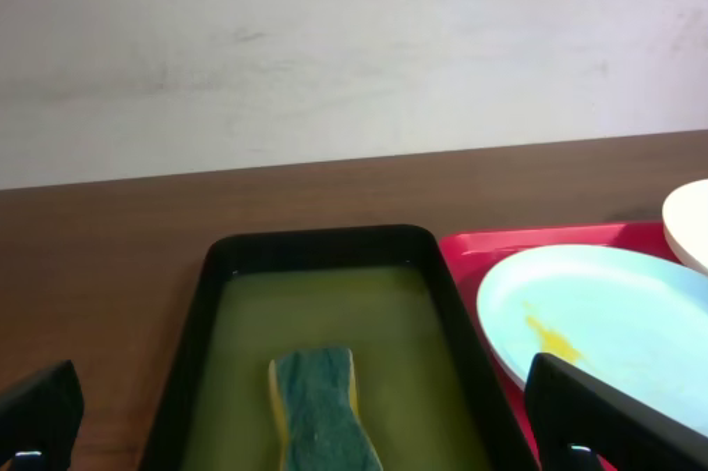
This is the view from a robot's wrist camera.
Query: How far does the sponge sit from the gripper fingertips? No need to be exact.
Result: Something like 16 centimetres.
Query: Approach-axis distance from fingertips to the red tray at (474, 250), please. No need to be exact.
Result: About 29 centimetres.
Query: Relative to the gripper, how far over to the left or right is the red tray? No need to be exact.
Result: About 15 centimetres to the right, I think.
